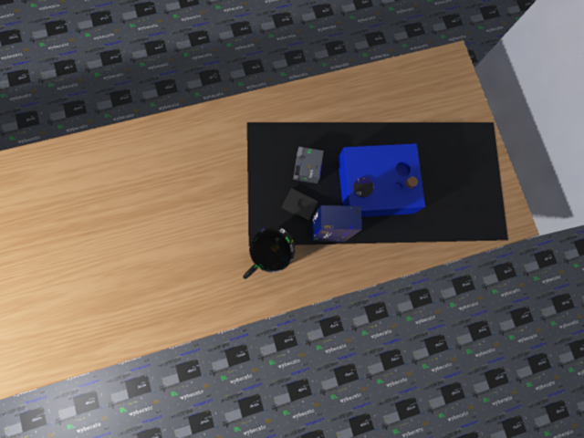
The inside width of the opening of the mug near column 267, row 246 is 95 millimetres.
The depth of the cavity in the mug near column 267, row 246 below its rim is 77 millimetres.
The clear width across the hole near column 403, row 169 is 35 millimetres.
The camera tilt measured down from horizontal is 78°.
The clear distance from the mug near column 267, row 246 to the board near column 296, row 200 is 63 millimetres.
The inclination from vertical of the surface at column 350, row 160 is 89°.
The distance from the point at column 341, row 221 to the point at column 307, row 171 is 195 millimetres.
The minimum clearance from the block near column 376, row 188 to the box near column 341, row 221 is 9 millimetres.
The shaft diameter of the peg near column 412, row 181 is 22 millimetres.
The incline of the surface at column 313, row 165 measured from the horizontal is 0°.
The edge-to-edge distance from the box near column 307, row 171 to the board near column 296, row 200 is 26 millimetres.
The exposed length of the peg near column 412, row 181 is 18 millimetres.
